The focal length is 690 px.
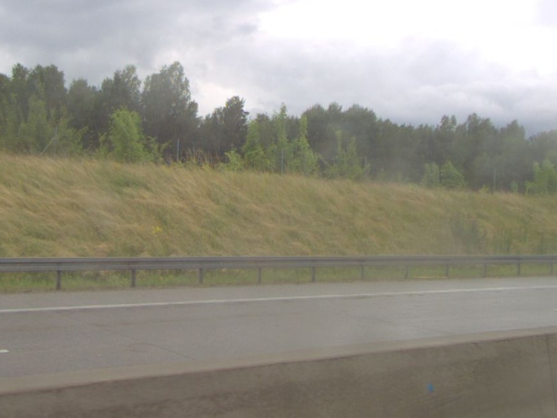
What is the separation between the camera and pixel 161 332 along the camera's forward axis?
9.55 metres

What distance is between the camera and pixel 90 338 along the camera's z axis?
8902 mm

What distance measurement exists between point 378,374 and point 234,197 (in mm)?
23343

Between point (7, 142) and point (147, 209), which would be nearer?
point (147, 209)

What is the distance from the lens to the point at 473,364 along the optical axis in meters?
4.55

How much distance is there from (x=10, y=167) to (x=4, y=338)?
15.5 m

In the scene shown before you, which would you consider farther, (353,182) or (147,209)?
(353,182)

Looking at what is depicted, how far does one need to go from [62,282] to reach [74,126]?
1547cm

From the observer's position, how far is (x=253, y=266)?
76.2 feet

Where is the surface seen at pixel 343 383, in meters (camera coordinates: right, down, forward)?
(0.34, 0.91, 3.86)

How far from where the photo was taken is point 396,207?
3304 cm

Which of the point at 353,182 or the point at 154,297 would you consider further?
the point at 353,182

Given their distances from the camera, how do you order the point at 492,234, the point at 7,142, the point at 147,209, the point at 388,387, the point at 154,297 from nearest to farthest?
the point at 388,387 → the point at 154,297 → the point at 147,209 → the point at 7,142 → the point at 492,234

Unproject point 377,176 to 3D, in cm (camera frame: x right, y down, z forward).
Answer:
(523, -168, 3937)

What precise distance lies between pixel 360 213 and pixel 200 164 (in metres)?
7.36

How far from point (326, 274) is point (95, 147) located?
13661 millimetres

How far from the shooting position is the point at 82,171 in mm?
24685

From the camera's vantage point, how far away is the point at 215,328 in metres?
10.1

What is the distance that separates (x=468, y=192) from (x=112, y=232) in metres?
23.3

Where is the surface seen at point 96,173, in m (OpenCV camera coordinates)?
(-6.66, -1.26, 24.66)

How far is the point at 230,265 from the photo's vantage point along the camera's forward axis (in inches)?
898

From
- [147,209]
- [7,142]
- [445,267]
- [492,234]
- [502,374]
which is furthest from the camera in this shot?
[492,234]

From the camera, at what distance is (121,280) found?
55.1ft
